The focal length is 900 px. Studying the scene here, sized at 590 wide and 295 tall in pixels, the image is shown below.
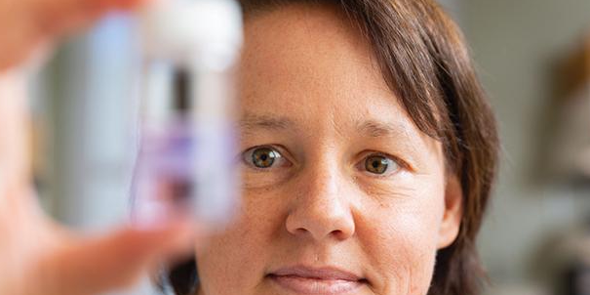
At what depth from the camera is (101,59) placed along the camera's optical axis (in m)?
3.35

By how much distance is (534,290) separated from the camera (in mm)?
3826

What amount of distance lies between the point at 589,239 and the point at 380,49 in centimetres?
279

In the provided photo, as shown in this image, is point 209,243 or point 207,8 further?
point 209,243

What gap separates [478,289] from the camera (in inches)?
60.3

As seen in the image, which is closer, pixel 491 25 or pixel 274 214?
pixel 274 214

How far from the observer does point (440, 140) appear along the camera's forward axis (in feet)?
3.96

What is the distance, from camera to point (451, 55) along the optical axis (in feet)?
4.04

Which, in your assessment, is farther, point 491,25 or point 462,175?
point 491,25

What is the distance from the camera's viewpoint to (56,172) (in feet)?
11.0

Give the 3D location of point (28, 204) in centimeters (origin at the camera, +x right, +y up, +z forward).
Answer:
(-18, -4, 60)

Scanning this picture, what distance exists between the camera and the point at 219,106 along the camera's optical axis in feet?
1.86

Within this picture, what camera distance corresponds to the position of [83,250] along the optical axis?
0.56 meters

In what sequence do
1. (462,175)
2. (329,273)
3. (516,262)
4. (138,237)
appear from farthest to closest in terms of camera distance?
(516,262), (462,175), (329,273), (138,237)

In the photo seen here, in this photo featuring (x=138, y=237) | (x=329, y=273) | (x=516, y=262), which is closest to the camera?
(x=138, y=237)

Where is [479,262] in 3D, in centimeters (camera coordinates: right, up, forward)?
(31, -19, 152)

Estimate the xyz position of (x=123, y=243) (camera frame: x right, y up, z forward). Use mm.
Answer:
(-105, -59, 547)

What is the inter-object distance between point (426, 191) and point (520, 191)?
286cm

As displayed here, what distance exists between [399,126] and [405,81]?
6cm

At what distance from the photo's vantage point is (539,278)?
3.88 meters

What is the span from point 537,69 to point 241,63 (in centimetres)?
304

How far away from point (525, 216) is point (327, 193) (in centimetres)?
308

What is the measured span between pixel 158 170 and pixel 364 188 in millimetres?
565
